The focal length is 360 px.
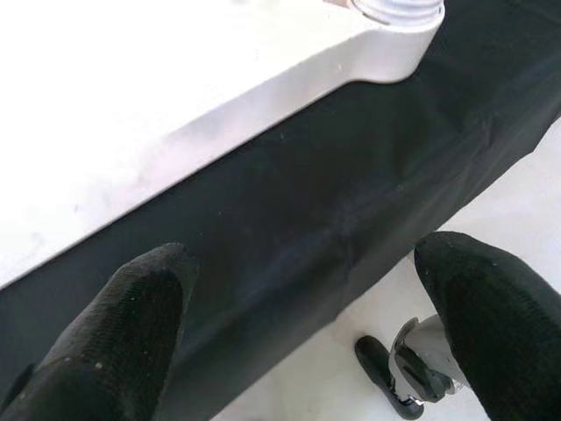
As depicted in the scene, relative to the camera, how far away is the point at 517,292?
69 millimetres

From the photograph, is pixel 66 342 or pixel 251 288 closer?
pixel 66 342

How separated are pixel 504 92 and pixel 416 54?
65 millimetres

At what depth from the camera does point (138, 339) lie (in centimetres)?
6.7

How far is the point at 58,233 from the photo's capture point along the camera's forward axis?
0.151 m

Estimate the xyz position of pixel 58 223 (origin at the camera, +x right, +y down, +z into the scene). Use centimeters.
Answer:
(-9.3, 0.6, 14.9)

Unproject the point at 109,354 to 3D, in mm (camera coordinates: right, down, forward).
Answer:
(-29, 24, 60)

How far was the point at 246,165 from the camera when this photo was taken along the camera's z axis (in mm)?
187

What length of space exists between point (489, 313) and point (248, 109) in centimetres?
14.1

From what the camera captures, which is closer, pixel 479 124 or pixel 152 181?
pixel 152 181

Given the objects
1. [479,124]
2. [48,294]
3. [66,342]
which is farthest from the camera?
[479,124]

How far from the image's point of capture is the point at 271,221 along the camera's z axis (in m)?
0.174

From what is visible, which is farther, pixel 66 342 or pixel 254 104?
pixel 254 104

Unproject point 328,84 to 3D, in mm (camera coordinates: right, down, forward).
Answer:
(26, -72, 206)

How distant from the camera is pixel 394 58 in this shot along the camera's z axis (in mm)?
219

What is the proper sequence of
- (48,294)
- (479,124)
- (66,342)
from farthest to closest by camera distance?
(479,124), (48,294), (66,342)

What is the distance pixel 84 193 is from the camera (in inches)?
5.89

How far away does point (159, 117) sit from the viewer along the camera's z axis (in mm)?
157

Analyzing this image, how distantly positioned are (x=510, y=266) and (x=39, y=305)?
16.3 cm

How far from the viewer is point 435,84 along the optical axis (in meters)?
0.232

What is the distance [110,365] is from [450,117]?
0.222 meters

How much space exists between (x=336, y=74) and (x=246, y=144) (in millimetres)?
67

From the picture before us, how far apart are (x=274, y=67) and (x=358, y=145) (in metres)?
0.062
